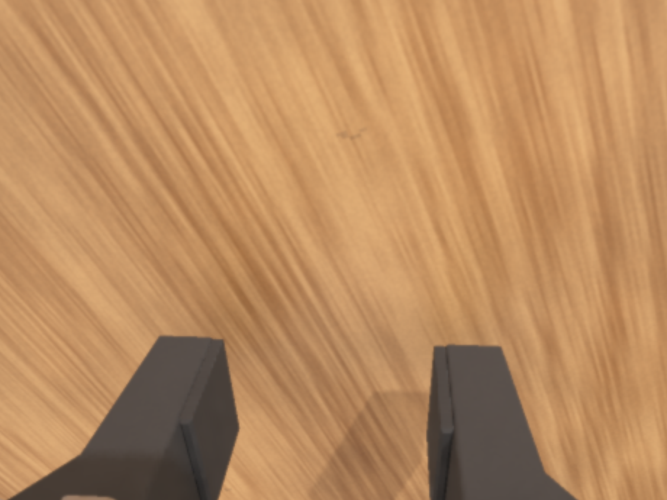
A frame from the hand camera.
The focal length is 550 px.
Estimate the true distance between pixel (73, 54) and pixel (656, 222).
[A] 6 inches [B] 4 inches [C] 2 inches
Answer:
B
Can you tell how far pixel (341, 102) is from the camera? [inches] No need to be exact.
Answer:
3 inches
Pixel (73, 54) and pixel (253, 374): which one is nearer to the camera?
[A] pixel (73, 54) [B] pixel (253, 374)
Answer:
A
Pixel (332, 68) — depth? [inches] No need to be exact.
Answer:
3 inches
What's the distance from my viewpoint to pixel (647, 250)?
[A] 4 inches [B] 6 inches
Answer:
A
